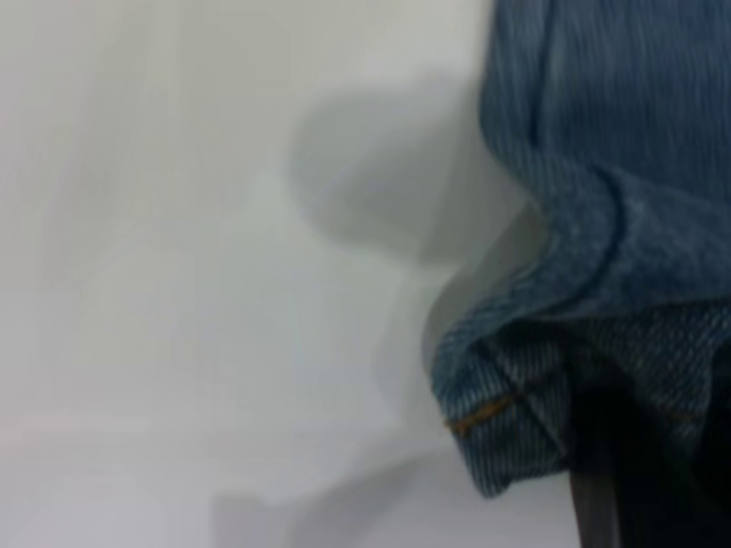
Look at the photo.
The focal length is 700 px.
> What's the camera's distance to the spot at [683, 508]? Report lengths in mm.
91 mm
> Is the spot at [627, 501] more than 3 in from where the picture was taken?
Yes
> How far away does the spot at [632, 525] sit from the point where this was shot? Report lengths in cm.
8.6 cm
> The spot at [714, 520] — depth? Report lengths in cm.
9.1 cm
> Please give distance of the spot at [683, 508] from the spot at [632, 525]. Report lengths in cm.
1.1 cm
